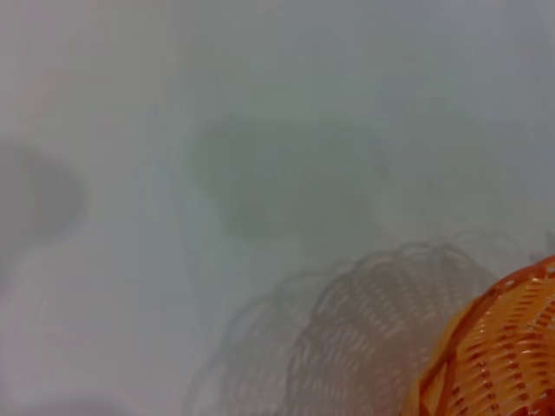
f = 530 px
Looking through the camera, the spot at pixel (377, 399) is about 0.243 m away.
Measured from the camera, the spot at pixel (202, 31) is 0.239 m away.
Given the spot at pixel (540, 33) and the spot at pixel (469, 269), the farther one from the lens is the spot at pixel (540, 33).
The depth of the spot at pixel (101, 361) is 0.179 m.
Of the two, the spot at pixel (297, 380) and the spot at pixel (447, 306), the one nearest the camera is the spot at pixel (297, 380).
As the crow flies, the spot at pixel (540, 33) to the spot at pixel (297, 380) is 0.390 m.
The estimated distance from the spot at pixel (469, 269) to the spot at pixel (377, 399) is 0.107 m.
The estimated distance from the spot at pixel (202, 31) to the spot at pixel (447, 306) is 0.191 m.
